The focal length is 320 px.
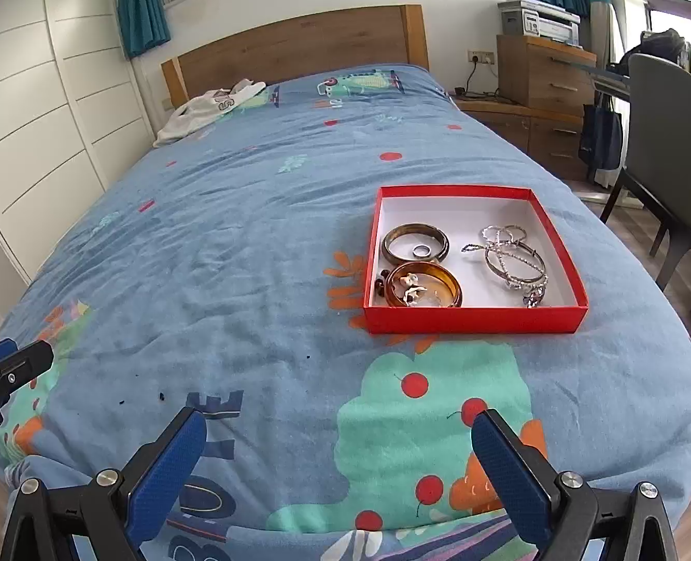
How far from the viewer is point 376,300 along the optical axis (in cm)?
30.1

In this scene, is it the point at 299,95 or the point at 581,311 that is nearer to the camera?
the point at 581,311

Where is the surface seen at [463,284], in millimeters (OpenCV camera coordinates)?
(118, 2, 305)

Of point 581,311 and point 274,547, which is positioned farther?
point 581,311

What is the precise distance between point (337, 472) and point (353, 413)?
46mm

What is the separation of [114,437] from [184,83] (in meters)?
2.083

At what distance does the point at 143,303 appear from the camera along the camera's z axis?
36.9 cm

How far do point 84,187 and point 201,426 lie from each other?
175.2 cm

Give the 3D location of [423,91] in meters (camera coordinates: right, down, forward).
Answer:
(0.337, -0.837, 1.195)

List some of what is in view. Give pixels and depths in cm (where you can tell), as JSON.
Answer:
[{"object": "amber bangle", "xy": [423, 291]}, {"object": "dark bangle", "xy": [415, 242]}, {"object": "red tray", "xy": [474, 318], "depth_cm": 24.5}, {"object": "grey chair", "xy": [669, 136]}]

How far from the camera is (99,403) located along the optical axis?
10.07 inches

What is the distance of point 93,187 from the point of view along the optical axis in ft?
4.052

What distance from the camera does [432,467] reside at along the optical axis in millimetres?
182

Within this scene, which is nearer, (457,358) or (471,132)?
(457,358)

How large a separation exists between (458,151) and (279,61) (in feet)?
4.895

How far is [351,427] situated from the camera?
0.697ft

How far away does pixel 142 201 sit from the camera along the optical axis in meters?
0.669

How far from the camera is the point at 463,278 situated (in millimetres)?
312
